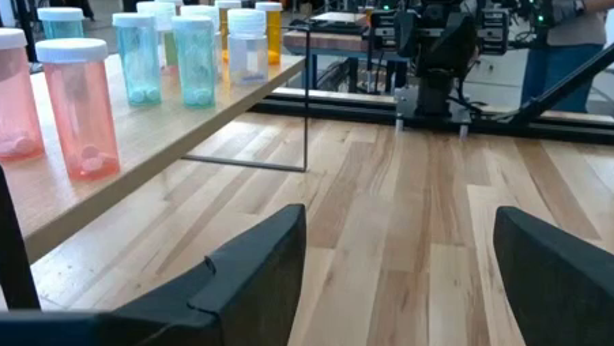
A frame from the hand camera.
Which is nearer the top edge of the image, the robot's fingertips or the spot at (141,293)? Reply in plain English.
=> The robot's fingertips are nearer the top of the image than the spot at (141,293).
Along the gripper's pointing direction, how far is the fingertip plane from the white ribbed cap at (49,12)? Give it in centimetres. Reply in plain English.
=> Along where the gripper points, the separation between its tips and the white ribbed cap at (49,12) is 22.1 centimetres.
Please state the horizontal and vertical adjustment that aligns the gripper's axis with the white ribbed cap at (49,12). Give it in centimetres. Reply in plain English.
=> To center the white ribbed cap at (49,12) on the tool axis, the gripper moves 23.3 centimetres to the left and 4.2 centimetres up.
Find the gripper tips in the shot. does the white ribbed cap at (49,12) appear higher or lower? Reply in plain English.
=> In the shot, the white ribbed cap at (49,12) appears higher than the gripper tips.
